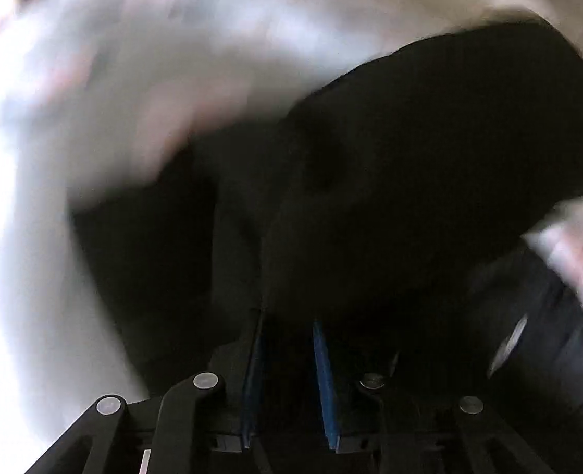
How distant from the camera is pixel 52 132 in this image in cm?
29.2

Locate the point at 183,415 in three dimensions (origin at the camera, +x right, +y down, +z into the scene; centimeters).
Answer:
(-2.4, 4.0, 6.2)

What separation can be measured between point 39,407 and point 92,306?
104mm

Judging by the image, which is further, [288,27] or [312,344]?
[288,27]

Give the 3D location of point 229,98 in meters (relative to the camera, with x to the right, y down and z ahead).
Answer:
(-0.075, -0.167, 0.359)

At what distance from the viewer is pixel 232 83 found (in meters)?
0.378

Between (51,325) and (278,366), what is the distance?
0.215m

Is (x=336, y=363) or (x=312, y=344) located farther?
(x=312, y=344)

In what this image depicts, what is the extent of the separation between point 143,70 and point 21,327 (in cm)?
35.6

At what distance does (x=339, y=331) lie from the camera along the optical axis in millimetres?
113

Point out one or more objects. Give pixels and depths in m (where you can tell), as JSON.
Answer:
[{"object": "large black garment", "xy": [428, 170]}, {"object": "floral bedspread", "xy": [36, 191], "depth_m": 0.251}]

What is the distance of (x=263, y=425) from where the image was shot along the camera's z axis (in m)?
0.100

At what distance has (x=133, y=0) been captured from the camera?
519mm

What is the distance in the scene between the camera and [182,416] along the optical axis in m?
0.061

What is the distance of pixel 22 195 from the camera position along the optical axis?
24.5 centimetres

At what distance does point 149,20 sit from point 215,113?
344mm

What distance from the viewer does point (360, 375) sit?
8.0 cm

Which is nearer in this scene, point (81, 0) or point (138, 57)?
point (138, 57)
